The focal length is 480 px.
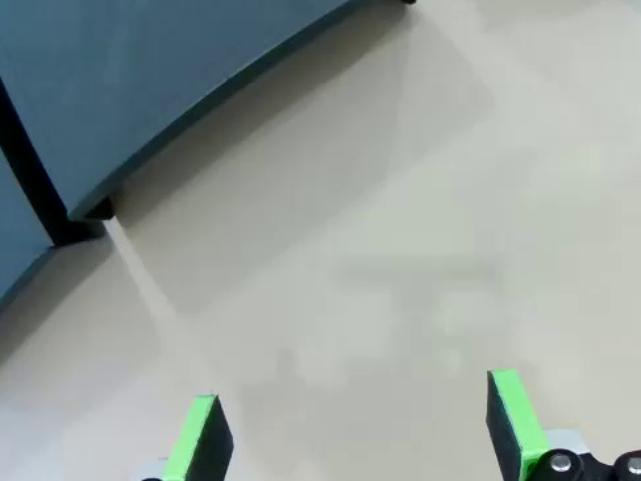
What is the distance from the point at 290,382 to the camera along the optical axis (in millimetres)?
247

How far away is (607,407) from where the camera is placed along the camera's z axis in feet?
0.685

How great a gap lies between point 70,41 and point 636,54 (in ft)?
1.052

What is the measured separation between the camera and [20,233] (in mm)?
217

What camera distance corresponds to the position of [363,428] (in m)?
0.235

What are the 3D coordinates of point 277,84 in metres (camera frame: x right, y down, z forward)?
(-0.026, -0.091, 0.271)

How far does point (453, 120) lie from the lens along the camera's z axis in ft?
0.811

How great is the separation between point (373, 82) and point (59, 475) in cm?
32.8

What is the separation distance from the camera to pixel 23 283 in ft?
0.740

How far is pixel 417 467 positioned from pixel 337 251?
0.122m

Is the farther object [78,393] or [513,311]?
[78,393]

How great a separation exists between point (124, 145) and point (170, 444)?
17.1 centimetres

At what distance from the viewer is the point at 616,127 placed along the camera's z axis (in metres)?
0.227

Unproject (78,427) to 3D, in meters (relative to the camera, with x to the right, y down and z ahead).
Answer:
(-0.162, 0.121, 0.271)

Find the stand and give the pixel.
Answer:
(191, 40)

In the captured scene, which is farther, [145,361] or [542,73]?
[145,361]

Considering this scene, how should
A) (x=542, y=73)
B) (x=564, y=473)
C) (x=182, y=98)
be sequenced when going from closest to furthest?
(x=564, y=473) < (x=182, y=98) < (x=542, y=73)

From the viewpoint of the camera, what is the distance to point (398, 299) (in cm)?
24.1
